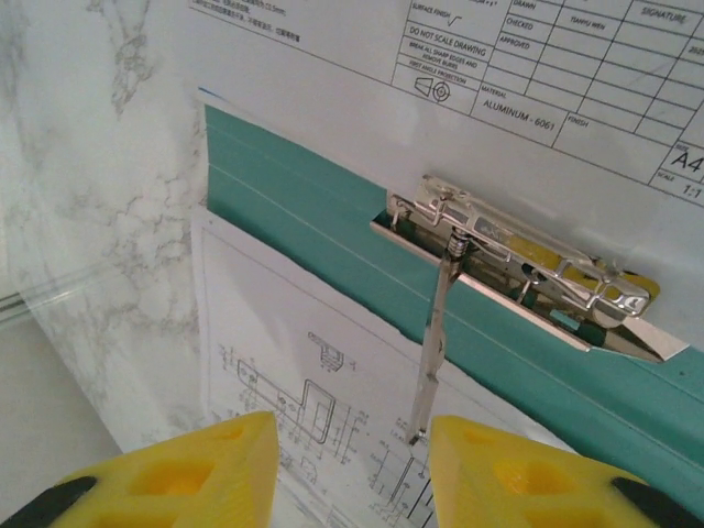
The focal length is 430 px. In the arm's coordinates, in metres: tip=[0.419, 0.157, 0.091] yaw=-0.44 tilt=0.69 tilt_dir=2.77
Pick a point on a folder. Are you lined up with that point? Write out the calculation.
Folder: at (330, 209)
Where the gripper would land, going straight down: (495, 298)
Error right in the image ~ -0.070 m
Error up in the image ~ 0.016 m
Image right, in the arm's axes = (cos(yaw), sin(yaw)) = (cos(-0.44), sin(-0.44)) = (0.905, -0.426)
Image up, in the arm's axes = (-sin(yaw), cos(yaw)) = (0.426, 0.905)
Move = error right * image right + error up * image up = -0.070 * (0.905, -0.426) + 0.016 * (0.426, 0.905) = (-0.057, 0.044) m
New position = tip + move = (0.419, 0.157) + (-0.057, 0.044) = (0.362, 0.201) m
Distance to move = sqrt((-0.057)**2 + 0.044**2) = 0.072 m
Lined up (within 0.02 m)? 0.072 >= 0.02, so no
